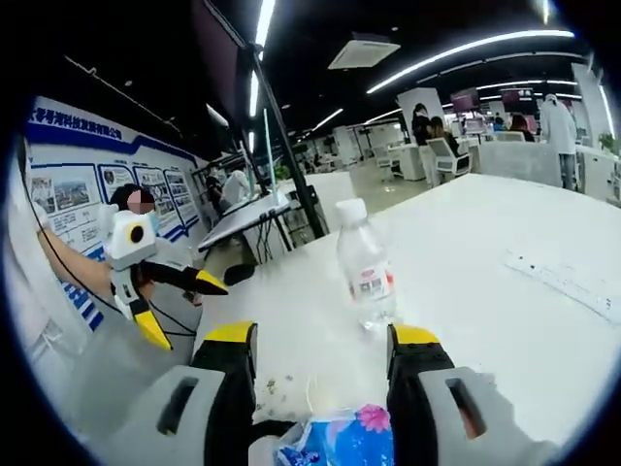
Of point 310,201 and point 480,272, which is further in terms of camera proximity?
point 310,201

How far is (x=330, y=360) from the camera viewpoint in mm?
230

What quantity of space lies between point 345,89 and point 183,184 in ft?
13.838

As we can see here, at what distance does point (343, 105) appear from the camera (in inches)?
174.58

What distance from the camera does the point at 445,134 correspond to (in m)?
2.169

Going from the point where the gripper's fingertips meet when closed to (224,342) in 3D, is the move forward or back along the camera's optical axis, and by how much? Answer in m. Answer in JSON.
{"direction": "back", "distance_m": 0.049}

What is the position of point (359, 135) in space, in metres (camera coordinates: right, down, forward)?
(1.011, -2.592, 4.772)

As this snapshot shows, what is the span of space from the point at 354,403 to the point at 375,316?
0.113 metres

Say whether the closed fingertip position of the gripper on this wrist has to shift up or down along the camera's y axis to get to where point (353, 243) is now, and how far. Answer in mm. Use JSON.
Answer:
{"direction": "up", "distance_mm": 47}

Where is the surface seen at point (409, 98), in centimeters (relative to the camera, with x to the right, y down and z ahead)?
(238.9, -366.1, 416.8)

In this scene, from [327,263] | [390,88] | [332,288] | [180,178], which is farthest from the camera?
[390,88]

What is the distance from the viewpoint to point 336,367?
0.711 feet

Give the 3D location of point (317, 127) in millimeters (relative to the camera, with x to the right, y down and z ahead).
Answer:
(-65, -2696, 4601)

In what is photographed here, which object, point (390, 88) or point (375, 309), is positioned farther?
point (390, 88)

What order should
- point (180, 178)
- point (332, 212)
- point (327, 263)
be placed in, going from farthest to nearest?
point (180, 178), point (332, 212), point (327, 263)

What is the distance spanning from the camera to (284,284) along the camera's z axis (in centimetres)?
43.9

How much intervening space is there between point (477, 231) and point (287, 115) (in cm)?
512.8

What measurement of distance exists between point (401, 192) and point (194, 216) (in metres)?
4.027

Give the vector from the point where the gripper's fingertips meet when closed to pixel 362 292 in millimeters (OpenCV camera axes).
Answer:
(36, 9, 92)

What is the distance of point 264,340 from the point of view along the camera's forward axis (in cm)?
29.5

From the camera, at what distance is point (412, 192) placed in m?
3.256

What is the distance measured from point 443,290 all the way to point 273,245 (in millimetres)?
1636

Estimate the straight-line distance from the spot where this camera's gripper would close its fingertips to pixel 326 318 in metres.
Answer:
0.194

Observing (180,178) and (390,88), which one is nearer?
(180,178)

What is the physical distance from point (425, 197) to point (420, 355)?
2.303 feet

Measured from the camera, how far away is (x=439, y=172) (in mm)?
2610

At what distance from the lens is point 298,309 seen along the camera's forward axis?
1.147 feet
